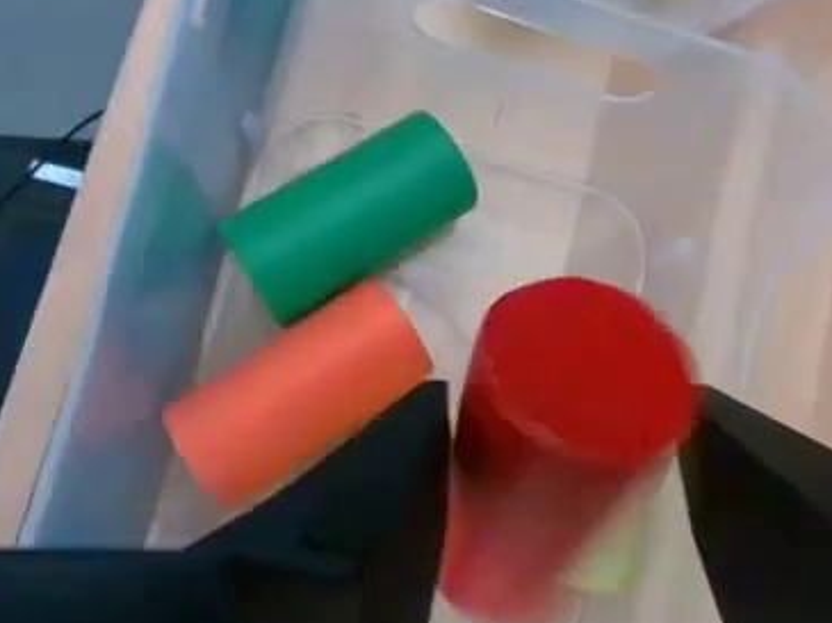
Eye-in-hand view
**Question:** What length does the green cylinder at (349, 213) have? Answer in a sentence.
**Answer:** I'd guess 2.4 inches.

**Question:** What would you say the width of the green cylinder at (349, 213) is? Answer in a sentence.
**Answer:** I'd estimate 1.2 inches.

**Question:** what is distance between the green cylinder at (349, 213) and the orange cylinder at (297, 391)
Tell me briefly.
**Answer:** 1.7 inches

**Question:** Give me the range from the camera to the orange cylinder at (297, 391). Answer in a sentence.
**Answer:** It's roughly 6.9 inches from the lens.

